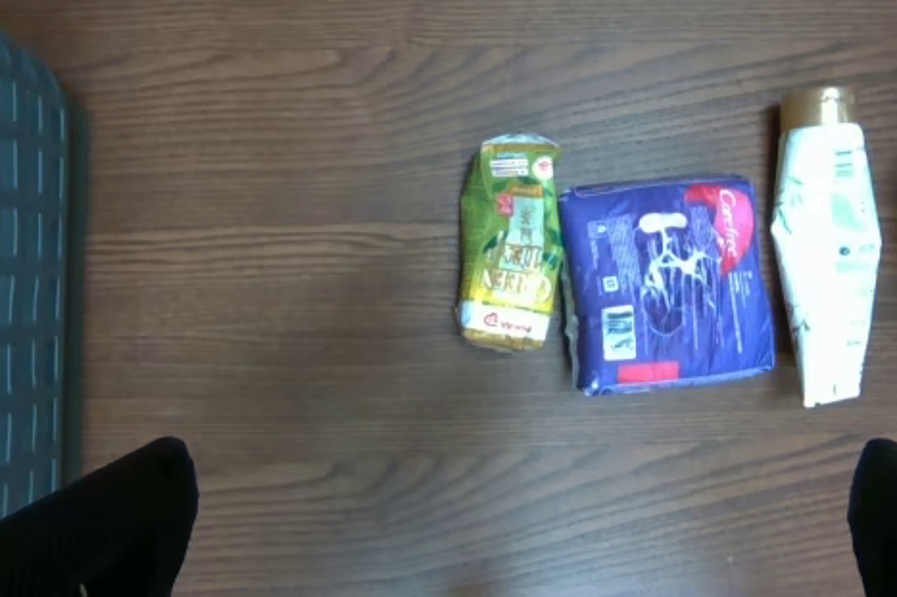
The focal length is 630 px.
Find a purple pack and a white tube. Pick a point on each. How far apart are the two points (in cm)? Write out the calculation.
Purple pack: at (669, 329), depth ≈ 37.6 cm
White tube: at (826, 225), depth ≈ 41.3 cm
Offset in the image plane ≈ 13.1 cm
Depth offset = 41.3 − 37.6 = 3.7 cm
Straight-line distance = √(offset in the image plane² + depth offset²) = √(13.1² + 3.7²) = 13.6 cm
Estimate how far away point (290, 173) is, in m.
0.429
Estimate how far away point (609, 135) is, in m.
0.442
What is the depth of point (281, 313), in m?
0.424
